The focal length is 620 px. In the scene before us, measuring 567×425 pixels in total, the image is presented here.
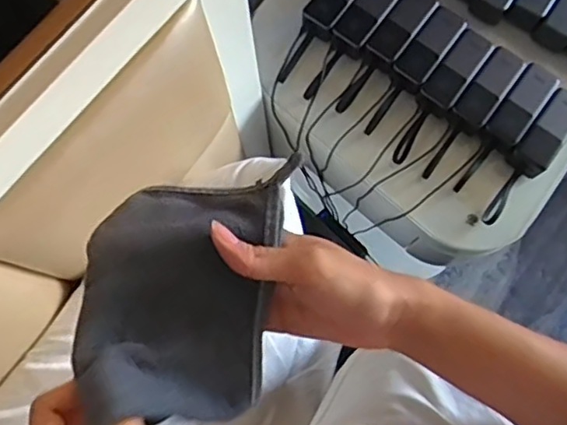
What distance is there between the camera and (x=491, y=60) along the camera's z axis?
0.895 meters

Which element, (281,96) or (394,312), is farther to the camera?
(281,96)

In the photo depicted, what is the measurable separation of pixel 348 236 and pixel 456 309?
0.896 meters

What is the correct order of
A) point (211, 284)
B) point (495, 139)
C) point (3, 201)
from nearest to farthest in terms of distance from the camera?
point (211, 284) → point (3, 201) → point (495, 139)

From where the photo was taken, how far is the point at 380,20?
917mm

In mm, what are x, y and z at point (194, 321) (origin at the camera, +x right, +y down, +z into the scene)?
(-48, 59, 339)

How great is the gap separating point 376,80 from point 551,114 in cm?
25.9

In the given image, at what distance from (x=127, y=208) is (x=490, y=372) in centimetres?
23.9

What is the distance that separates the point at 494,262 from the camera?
1420mm

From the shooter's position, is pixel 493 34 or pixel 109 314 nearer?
pixel 109 314

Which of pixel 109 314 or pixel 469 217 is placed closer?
pixel 109 314

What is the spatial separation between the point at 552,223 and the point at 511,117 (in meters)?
0.699

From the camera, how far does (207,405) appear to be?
346 mm

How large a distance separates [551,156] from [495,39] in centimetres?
23.4

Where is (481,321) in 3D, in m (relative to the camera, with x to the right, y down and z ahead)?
(0.115, 0.064, 0.358)

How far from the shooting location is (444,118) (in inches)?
36.15

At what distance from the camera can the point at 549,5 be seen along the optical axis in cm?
91.2

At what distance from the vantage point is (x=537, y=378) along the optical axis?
1.193ft

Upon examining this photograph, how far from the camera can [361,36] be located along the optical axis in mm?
921

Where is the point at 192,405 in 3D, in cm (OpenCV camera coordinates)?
(-4.9, 10.5, 34.0)

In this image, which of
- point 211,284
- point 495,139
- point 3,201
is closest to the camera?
point 211,284

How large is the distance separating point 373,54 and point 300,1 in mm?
144

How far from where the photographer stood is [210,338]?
0.345 m
